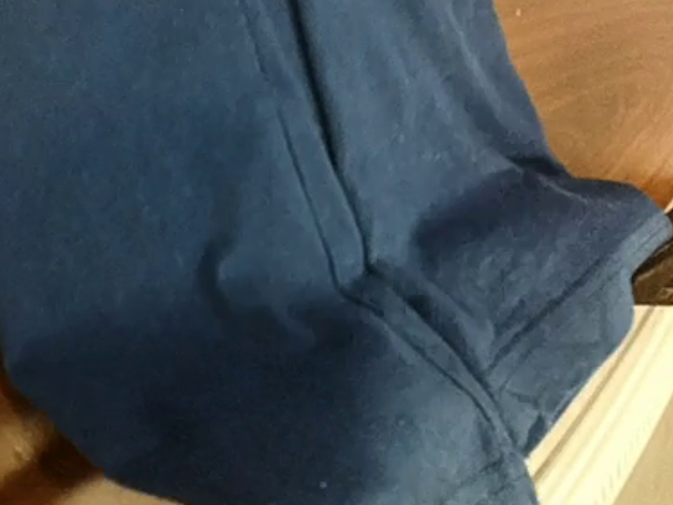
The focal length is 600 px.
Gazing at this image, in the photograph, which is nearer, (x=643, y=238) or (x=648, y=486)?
(x=643, y=238)

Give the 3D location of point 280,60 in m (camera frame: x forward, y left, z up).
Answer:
(0.158, 0.015, 0.052)

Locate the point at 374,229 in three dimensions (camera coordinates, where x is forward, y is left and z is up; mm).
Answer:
(173, -11, 7)

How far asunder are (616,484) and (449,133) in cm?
26.1

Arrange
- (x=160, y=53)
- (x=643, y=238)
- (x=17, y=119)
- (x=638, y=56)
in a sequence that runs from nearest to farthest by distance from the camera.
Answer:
(x=17, y=119), (x=160, y=53), (x=643, y=238), (x=638, y=56)

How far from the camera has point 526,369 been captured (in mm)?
168

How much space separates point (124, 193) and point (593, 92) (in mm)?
271

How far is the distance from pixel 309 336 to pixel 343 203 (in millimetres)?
40

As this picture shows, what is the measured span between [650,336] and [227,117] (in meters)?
0.333

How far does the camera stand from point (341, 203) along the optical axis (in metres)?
0.165

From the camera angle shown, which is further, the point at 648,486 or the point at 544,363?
the point at 648,486

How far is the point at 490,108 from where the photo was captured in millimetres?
212

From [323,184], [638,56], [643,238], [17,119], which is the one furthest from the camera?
[638,56]

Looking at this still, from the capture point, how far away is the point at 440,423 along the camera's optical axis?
134 millimetres

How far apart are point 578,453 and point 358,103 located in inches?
8.86

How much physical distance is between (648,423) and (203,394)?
349mm

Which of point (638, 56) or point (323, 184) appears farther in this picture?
point (638, 56)

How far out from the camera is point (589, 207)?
20.0 cm

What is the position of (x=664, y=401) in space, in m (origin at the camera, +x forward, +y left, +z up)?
(0.389, -0.242, -0.106)

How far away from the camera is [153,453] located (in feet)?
0.402

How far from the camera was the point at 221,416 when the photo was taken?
0.413 ft

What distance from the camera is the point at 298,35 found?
0.163 m

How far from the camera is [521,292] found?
0.177 m
